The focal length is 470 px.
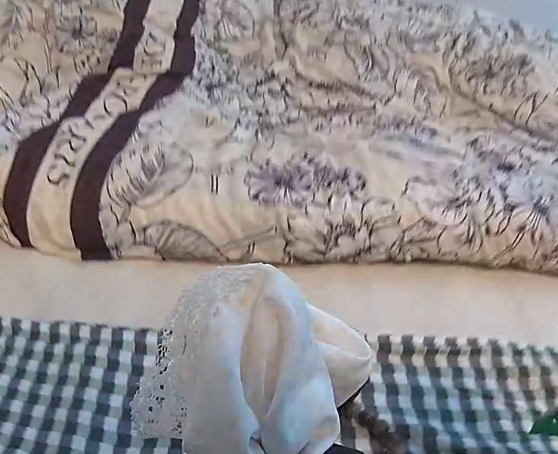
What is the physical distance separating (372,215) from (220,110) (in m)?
0.291

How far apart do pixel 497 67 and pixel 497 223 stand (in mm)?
355

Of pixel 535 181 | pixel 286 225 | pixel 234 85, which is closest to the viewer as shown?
pixel 286 225

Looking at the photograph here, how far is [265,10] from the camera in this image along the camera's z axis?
2.626 feet

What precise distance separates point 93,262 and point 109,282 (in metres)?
0.043

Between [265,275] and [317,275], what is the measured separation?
0.350 meters

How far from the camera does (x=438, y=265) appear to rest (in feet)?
1.525

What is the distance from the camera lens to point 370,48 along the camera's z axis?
0.695 metres

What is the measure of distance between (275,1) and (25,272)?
0.669 m

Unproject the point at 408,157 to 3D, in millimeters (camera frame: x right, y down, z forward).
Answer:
(137, -77, 482)

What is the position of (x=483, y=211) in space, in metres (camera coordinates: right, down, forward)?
(0.204, -0.020, 0.435)

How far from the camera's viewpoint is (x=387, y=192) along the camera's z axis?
1.444ft

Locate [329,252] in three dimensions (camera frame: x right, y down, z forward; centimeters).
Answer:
(4.7, 2.4, 44.0)

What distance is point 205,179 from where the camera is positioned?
17.88 inches

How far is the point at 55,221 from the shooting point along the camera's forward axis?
44.5 cm

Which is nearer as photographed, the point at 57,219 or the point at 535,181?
the point at 57,219

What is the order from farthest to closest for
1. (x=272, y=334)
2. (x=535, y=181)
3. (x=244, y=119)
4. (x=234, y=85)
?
(x=234, y=85), (x=244, y=119), (x=535, y=181), (x=272, y=334)

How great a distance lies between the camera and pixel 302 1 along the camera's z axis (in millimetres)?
808

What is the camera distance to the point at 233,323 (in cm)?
8.6

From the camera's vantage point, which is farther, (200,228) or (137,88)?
(137,88)

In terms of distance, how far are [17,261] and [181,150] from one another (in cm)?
21.4

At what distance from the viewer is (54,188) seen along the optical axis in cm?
45.1

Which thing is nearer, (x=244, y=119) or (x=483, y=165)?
(x=483, y=165)
